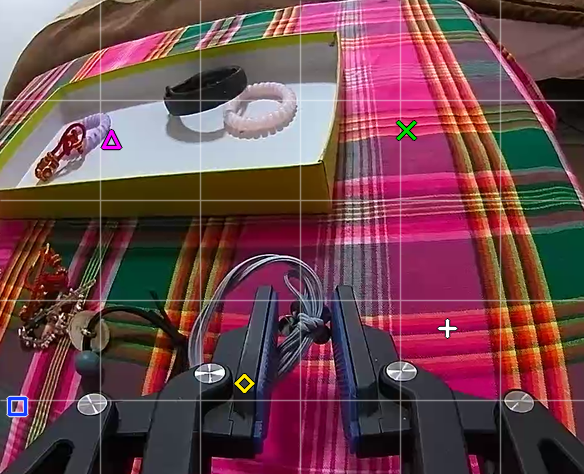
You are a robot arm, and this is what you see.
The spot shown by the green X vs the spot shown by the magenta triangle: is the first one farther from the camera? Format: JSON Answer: {"value": false}
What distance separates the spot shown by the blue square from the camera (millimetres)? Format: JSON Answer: {"value_mm": 149}
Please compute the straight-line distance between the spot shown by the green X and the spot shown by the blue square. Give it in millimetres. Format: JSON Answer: {"value_mm": 269}
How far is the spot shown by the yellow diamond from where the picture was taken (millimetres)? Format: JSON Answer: {"value_mm": 79}
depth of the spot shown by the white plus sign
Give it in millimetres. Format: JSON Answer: {"value_mm": 142}
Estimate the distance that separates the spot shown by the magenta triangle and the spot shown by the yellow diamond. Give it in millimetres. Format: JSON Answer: {"value_mm": 264}
